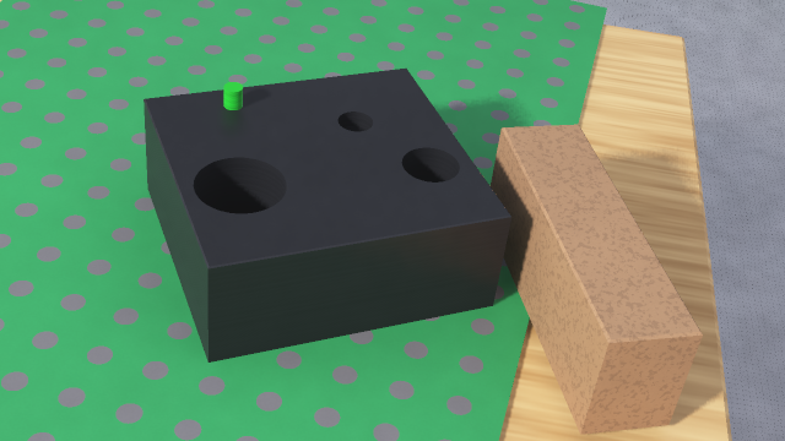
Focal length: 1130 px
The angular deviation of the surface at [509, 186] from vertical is 0°.
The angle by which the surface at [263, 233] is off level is 0°.
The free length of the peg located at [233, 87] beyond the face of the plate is 0.008m.
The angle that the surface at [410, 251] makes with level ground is 90°.
